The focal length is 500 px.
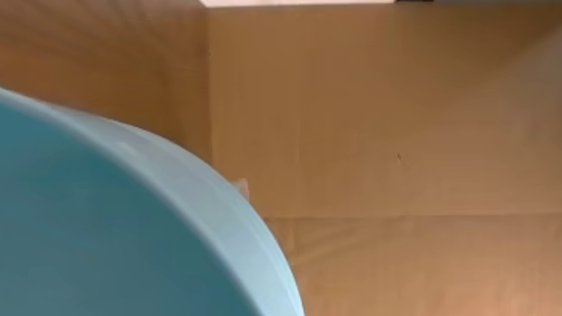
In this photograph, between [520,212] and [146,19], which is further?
[520,212]

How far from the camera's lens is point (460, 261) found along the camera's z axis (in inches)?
40.04

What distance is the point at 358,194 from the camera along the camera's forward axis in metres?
1.01

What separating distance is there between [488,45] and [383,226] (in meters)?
0.41

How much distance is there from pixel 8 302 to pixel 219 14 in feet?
3.01

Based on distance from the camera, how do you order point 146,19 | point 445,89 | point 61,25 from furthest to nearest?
point 445,89
point 146,19
point 61,25

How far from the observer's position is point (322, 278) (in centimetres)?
102.7

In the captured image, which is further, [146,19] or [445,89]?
[445,89]

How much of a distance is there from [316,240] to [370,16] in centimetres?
45.4

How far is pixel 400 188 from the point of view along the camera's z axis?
100.9 centimetres

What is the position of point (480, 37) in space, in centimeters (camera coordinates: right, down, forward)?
(38.9, -23.2, 98.1)

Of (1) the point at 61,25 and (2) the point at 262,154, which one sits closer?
(1) the point at 61,25

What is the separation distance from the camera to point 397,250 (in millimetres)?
1019

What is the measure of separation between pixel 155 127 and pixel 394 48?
529 mm

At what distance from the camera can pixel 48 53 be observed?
40.7cm

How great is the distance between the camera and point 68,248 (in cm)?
12.6

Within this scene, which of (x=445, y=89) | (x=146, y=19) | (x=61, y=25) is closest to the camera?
(x=61, y=25)

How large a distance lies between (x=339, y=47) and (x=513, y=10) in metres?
0.34

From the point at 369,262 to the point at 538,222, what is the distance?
1.173ft

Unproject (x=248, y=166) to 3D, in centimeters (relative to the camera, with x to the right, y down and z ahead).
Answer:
(-6.4, 1.9, 101.3)

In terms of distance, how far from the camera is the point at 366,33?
0.99 meters

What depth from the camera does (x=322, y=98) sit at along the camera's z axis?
1001 mm

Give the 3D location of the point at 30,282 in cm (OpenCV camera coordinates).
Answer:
(-6.4, 3.2, 12.8)
